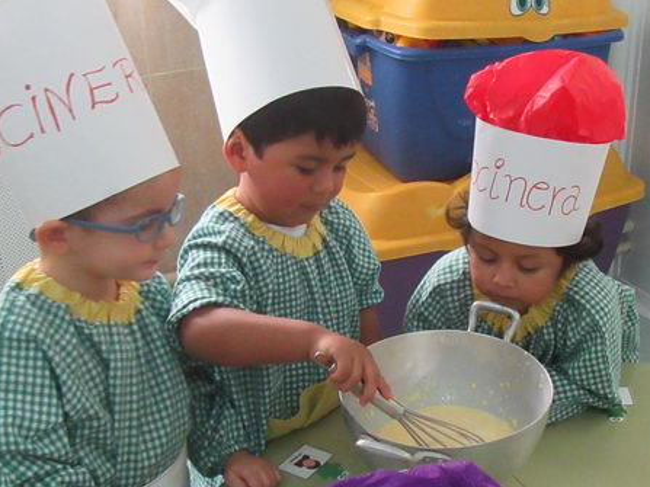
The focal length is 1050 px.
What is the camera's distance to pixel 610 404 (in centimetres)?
119

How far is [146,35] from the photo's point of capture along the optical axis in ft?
6.94

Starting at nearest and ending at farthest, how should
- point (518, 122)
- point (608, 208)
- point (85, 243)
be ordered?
1. point (85, 243)
2. point (518, 122)
3. point (608, 208)

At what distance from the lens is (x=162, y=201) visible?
3.47 ft

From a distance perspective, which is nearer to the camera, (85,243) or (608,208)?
(85,243)

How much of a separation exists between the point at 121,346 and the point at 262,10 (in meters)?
0.41

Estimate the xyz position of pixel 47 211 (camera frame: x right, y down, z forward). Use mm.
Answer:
(-257, -28, 1013)

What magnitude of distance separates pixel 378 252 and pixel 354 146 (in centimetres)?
82

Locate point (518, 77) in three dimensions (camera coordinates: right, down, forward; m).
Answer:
(0.24, -0.20, 1.27)

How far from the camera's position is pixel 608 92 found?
1255 millimetres

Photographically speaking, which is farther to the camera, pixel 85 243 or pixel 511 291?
pixel 511 291

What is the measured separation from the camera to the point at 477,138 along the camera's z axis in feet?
4.22

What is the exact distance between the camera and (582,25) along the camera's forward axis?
83.1 inches

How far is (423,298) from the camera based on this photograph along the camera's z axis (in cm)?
136

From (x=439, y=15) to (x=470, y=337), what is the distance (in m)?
1.00

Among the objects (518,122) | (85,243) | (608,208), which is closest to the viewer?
(85,243)

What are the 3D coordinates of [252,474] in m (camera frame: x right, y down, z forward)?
(-0.07, 0.24, 1.09)

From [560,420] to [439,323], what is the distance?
0.22 meters

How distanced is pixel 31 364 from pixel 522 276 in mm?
568

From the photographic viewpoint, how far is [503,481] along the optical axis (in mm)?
1025

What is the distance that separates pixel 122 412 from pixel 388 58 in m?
1.18

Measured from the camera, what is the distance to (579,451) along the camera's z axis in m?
1.14
